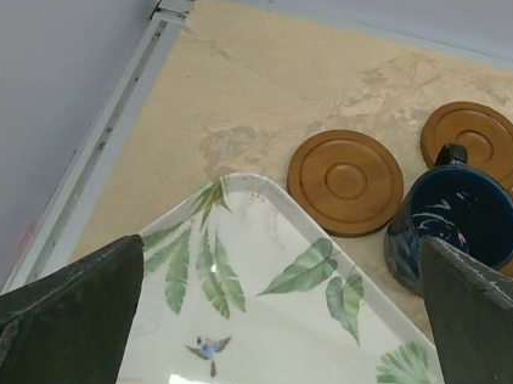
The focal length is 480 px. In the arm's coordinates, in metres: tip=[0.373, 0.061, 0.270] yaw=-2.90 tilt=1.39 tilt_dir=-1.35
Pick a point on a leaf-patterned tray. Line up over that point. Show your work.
Leaf-patterned tray: pixel (266, 350)
Going straight down, the gripper lands at: (258, 369)
Offset right in the picture ≈ 0.007 m
Offset up in the picture ≈ 0.014 m
Picture right, in the arm's axes = (cos(yaw), sin(yaw)) = (cos(-2.90), sin(-2.90)) = (-0.971, -0.239)
Picture up, in the arm's axes = (-sin(yaw), cos(yaw)) = (0.239, -0.971)
Move = offset right * picture right + offset up * picture up = 0.007 * (-0.971, -0.239) + 0.014 * (0.239, -0.971) = (-0.003, -0.015) m
New position = tip + move = (0.373, 0.061) + (-0.003, -0.015) = (0.370, 0.046) m
Distance to move = sqrt((-0.003)^2 + (-0.015)^2) = 0.015 m
Lined up before moving (within 0.02 m)? 0.015 < 0.02, so yes
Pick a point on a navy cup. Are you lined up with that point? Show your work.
Navy cup: pixel (456, 204)
Going straight down, the gripper lands at: (258, 369)
Offset right in the picture ≈ 0.158 m
Offset up in the picture ≈ 0.124 m
Picture right, in the arm's axes = (cos(yaw), sin(yaw)) = (cos(-2.90), sin(-2.90)) = (-0.971, -0.239)
Picture up, in the arm's axes = (-sin(yaw), cos(yaw)) = (0.239, -0.971)
Move = offset right * picture right + offset up * picture up = 0.158 * (-0.971, -0.239) + 0.124 * (0.239, -0.971) = (-0.124, -0.158) m
New position = tip + move = (0.373, 0.061) + (-0.124, -0.158) = (0.249, -0.097) m
Distance to move = sqrt((-0.124)^2 + (-0.158)^2) = 0.201 m
Lined up (within 0.02 m)? 0.201 >= 0.02, so no
